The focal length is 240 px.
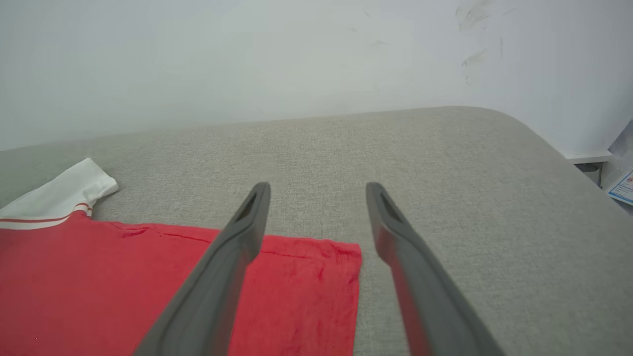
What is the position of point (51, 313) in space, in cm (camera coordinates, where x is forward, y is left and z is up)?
(18.2, 21.5, -11.4)

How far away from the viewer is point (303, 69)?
506 millimetres

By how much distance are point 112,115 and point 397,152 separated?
2.138 feet

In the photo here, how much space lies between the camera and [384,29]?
1.510 feet

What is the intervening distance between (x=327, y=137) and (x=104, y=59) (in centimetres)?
50.7

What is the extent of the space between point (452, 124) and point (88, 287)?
0.454 m

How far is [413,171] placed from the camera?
27.5 cm

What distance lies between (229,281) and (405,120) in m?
0.363

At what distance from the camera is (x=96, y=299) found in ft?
0.617

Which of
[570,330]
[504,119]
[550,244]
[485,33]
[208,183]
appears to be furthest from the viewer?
[485,33]

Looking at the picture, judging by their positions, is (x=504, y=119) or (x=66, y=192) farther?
(x=504, y=119)

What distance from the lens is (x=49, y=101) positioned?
537mm

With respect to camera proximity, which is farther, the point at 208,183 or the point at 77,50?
the point at 77,50

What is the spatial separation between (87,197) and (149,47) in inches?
13.45

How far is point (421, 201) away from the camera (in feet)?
0.792

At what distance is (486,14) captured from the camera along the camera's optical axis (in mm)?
441

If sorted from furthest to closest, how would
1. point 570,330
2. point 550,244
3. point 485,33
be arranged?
point 485,33, point 550,244, point 570,330

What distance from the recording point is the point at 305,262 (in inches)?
7.82

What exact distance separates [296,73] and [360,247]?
0.417m

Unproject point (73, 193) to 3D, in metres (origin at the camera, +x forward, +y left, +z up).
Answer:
(0.293, 0.304, -0.025)

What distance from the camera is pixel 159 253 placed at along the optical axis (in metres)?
0.215

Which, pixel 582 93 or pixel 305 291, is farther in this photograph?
pixel 582 93

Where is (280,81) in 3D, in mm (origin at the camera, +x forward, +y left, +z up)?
(521, 76, 200)
